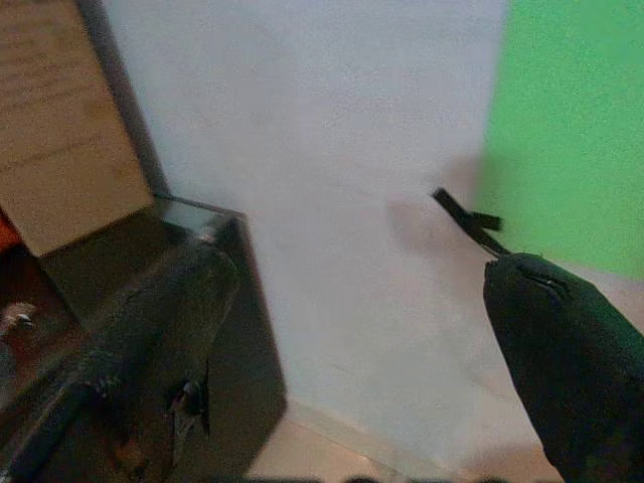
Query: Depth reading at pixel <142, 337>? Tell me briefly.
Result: Pixel <142, 337> appears at a camera distance of 0.064 m.
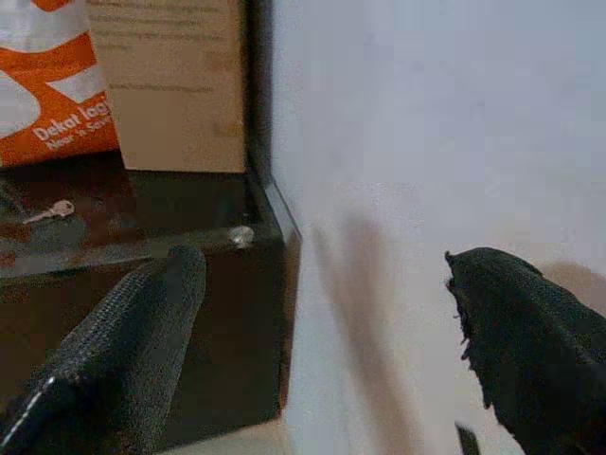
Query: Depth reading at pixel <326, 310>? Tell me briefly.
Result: Pixel <326, 310> appears at a camera distance of 0.396 m.
